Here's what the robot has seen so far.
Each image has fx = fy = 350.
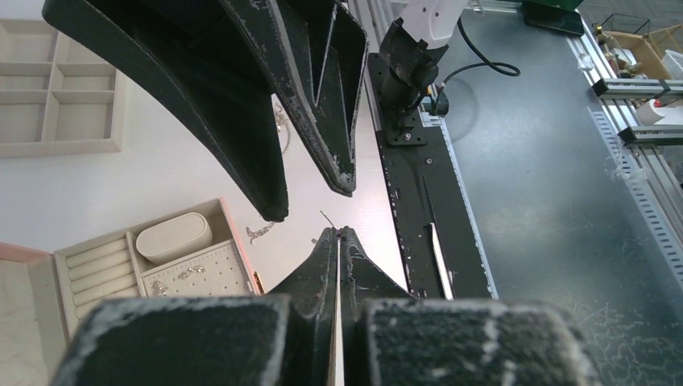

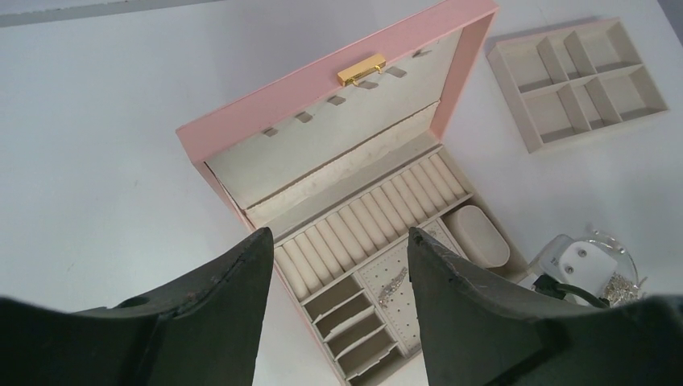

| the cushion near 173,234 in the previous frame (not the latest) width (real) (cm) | 4.1 |
